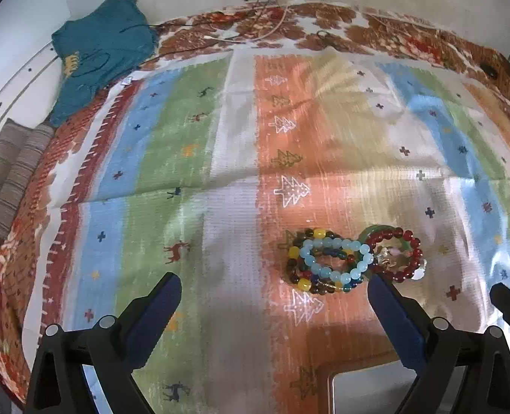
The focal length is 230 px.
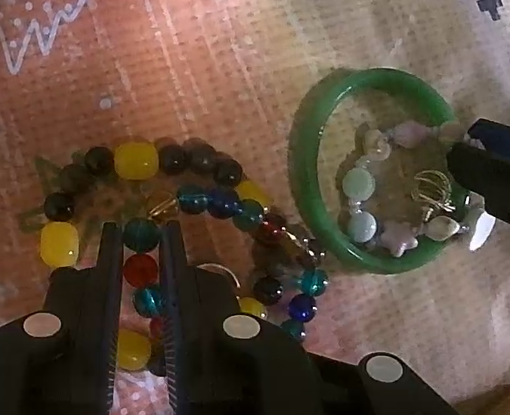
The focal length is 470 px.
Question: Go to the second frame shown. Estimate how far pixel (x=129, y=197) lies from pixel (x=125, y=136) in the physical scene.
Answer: around 2.0 cm

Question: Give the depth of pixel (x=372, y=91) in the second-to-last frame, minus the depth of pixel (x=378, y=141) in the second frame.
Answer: 21.6 cm

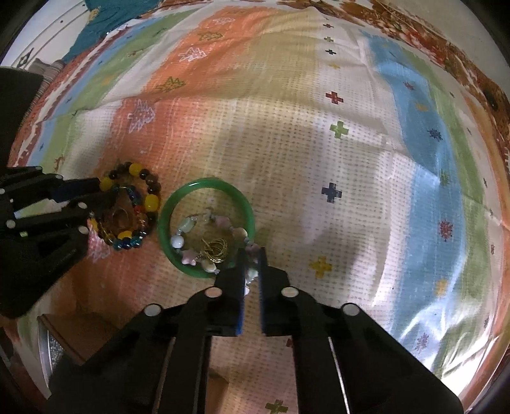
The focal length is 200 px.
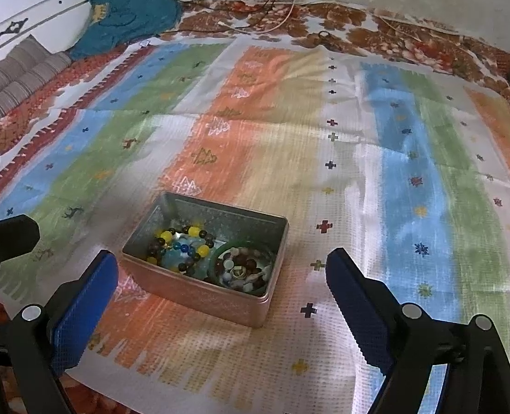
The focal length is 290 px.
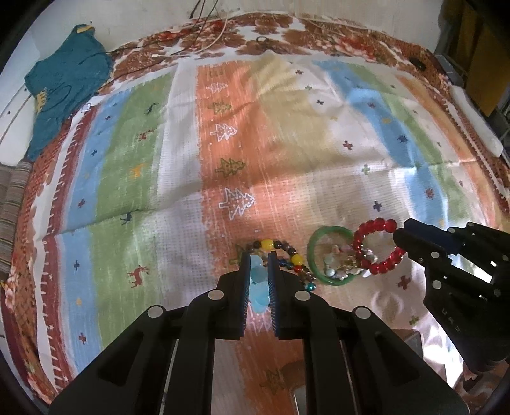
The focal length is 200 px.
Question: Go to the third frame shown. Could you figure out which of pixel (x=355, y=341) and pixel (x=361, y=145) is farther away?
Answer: pixel (x=361, y=145)

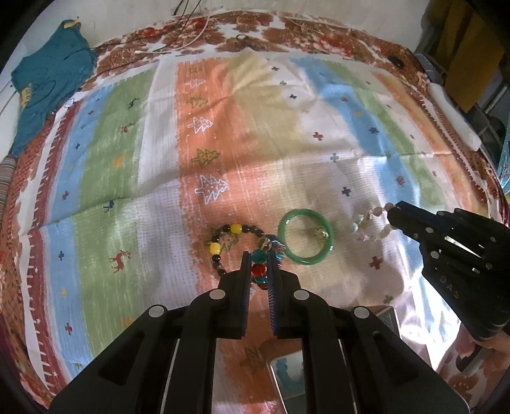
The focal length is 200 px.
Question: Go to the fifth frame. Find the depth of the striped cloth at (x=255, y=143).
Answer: around 28.3 cm

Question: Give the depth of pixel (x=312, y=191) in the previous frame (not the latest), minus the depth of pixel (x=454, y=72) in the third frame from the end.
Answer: -42.0 cm

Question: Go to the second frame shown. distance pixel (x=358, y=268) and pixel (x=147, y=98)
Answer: around 9.4 cm

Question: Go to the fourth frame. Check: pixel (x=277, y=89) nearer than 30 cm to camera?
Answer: nope

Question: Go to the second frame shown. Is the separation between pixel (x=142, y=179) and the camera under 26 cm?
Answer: yep

